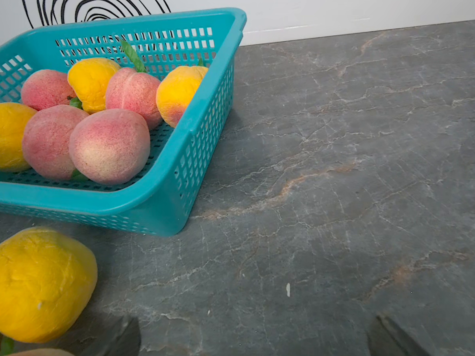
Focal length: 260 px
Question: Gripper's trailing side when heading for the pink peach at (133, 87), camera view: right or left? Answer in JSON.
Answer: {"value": "right"}

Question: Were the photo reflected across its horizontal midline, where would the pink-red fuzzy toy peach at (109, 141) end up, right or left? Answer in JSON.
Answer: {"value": "left"}

